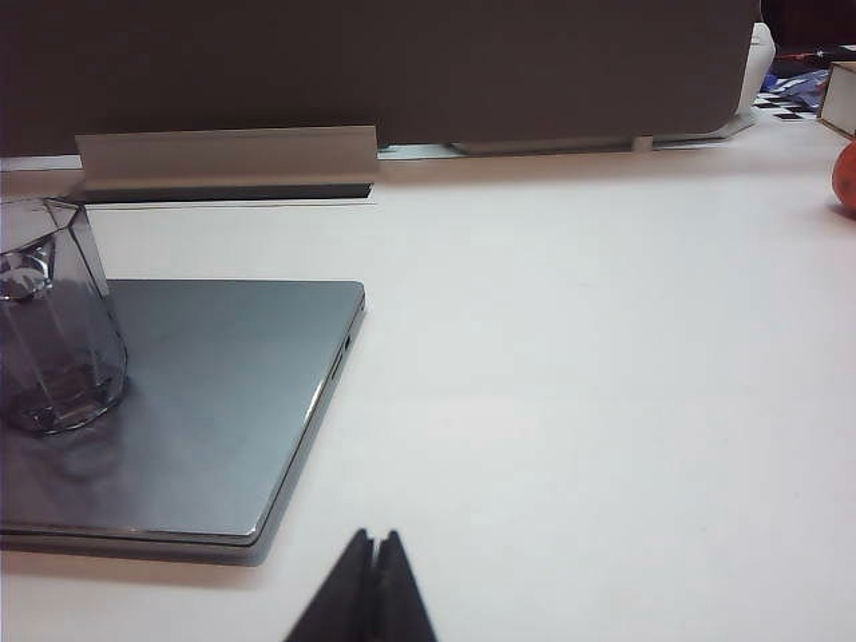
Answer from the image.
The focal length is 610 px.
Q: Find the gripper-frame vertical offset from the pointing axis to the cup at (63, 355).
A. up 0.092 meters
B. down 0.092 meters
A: B.
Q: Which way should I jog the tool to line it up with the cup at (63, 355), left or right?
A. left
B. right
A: A.
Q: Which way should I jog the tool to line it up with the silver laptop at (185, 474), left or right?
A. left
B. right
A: A.
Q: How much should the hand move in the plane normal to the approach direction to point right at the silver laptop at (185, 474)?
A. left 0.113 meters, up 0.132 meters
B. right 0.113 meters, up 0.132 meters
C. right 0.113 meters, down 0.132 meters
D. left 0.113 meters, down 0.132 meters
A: D.
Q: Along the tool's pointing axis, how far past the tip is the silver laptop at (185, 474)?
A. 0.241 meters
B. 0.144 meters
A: B.
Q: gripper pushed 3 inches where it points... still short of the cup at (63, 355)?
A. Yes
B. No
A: A.
